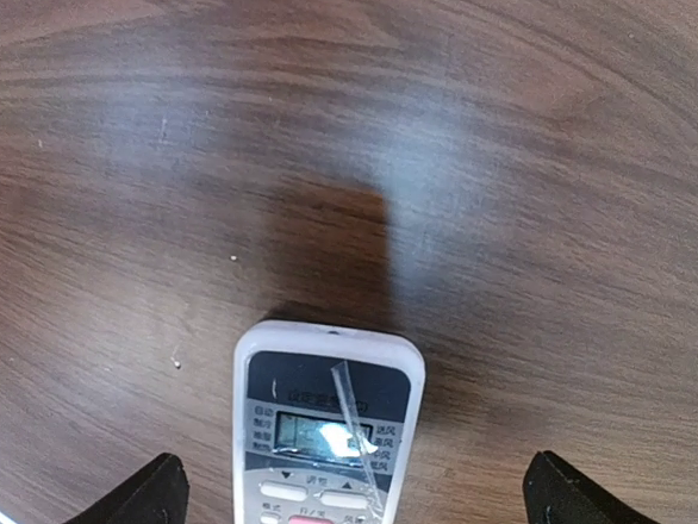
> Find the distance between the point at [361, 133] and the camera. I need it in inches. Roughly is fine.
4 in
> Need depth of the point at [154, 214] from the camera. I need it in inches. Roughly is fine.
5 in
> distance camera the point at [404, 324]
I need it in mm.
119 mm
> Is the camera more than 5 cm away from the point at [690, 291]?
Yep
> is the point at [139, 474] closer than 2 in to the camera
Nope
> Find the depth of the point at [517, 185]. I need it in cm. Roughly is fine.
11 cm
